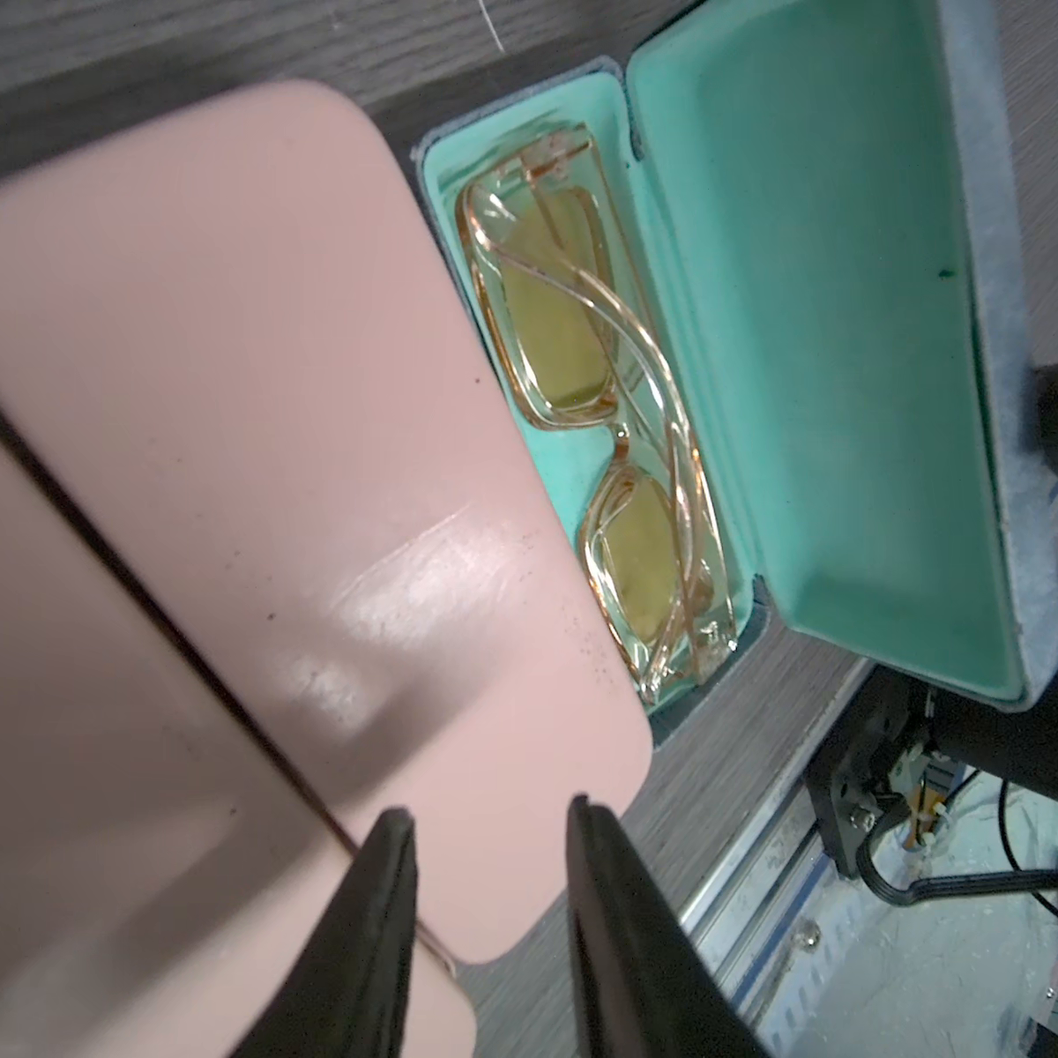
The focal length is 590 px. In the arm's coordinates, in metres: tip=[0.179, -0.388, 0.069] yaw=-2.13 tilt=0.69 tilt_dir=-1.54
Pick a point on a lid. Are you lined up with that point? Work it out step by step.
Lid: pixel (813, 321)
Going straight down, the gripper lands at: (425, 786)
Offset right in the image: about 0.095 m
Offset up in the image: about 0.087 m
Image right, in the arm's axes = (cos(yaw), sin(yaw)) = (cos(-2.13), sin(-2.13)) = (-0.531, -0.848)
Image up, in the arm's axes = (-sin(yaw), cos(yaw)) = (0.848, -0.531)
Move = offset right * image right + offset up * image up = 0.095 * (-0.531, -0.848) + 0.087 * (0.848, -0.531) = (0.023, -0.127) m
Goal = tip + move = (0.179, -0.388) + (0.023, -0.127) = (0.202, -0.515) m
Length of the move = sqrt(0.023^2 + (-0.127)^2) = 0.129 m
Lined up (within 0.02 m)? 0.129 >= 0.02, so no
